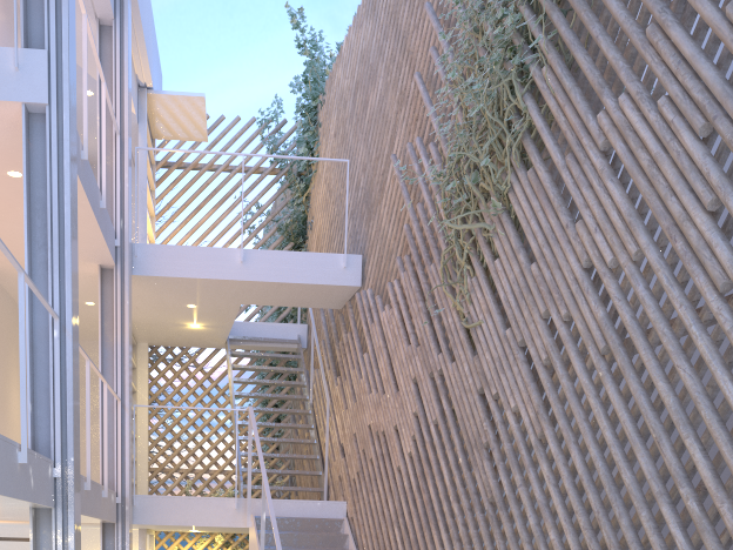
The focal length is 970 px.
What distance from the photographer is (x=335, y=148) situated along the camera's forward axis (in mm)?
6991

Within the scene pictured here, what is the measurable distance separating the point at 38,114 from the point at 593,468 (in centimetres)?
227

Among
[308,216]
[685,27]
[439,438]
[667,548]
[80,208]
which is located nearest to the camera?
[667,548]

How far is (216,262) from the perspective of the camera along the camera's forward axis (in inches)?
227

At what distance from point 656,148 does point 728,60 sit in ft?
0.71

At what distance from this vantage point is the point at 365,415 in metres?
5.27

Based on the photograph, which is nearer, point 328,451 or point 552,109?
point 552,109

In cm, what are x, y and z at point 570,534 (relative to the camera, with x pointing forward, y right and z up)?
(277, 59, -69)

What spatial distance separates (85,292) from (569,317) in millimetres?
3718

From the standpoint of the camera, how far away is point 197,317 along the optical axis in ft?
21.7

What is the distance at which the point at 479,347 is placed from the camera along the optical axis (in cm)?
372

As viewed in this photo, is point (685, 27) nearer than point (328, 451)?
Yes

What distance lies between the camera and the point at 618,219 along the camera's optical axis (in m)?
2.83

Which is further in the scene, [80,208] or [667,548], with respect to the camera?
[80,208]

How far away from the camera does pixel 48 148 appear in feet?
12.2

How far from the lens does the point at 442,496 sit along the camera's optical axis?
3907 mm

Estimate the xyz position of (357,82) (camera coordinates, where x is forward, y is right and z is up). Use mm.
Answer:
(6484, -62, 988)

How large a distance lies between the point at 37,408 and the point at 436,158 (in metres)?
1.95

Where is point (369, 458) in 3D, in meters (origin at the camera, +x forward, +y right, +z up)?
(5.14, 0.03, -0.88)

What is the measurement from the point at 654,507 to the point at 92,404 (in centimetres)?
403

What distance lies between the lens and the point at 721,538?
7.11 ft

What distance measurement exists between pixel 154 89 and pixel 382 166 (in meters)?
2.06

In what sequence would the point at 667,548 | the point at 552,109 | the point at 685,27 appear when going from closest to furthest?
1. the point at 667,548
2. the point at 685,27
3. the point at 552,109
